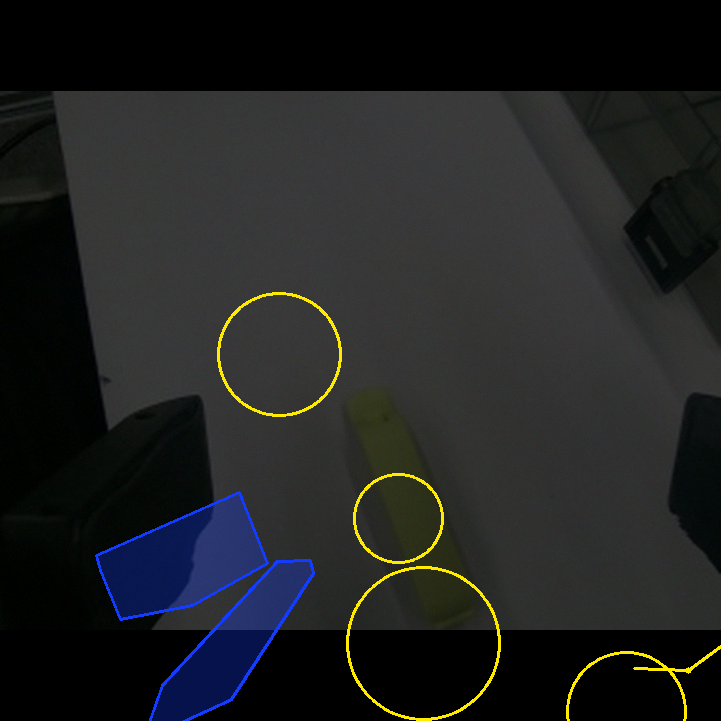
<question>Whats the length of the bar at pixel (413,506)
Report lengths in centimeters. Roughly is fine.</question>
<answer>7 cm.</answer>
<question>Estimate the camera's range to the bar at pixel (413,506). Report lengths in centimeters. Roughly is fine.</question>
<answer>14 cm.</answer>
